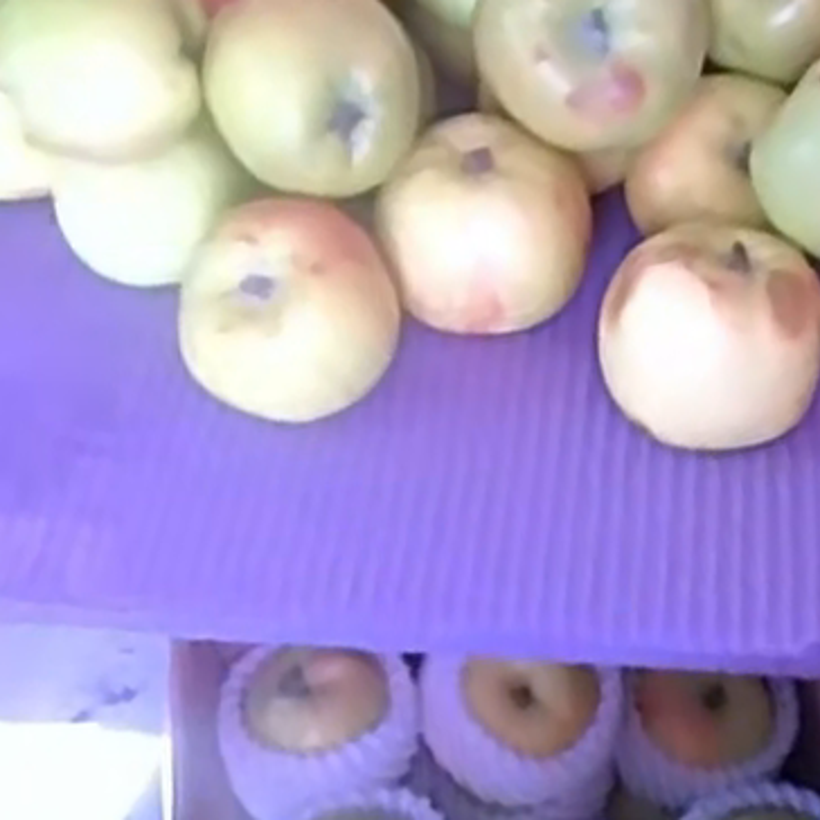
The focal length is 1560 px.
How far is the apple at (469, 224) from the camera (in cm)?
47.5
